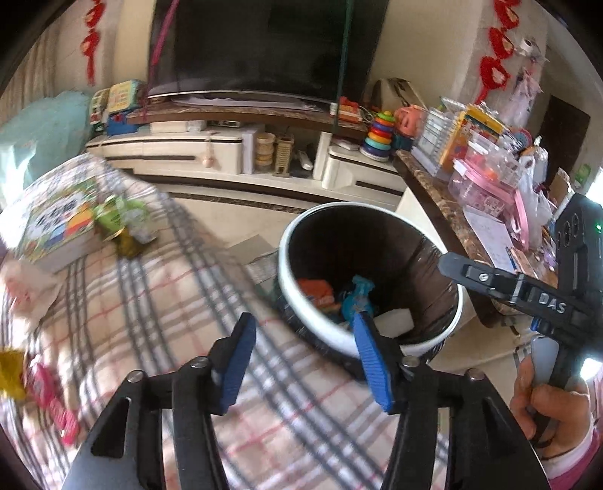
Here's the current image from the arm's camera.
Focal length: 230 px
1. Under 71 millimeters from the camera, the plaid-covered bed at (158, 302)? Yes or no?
no
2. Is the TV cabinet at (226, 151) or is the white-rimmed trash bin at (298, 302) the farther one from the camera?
the TV cabinet
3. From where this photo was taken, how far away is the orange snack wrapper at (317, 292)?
307 millimeters
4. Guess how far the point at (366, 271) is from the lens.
352 millimeters
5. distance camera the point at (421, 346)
161 millimeters
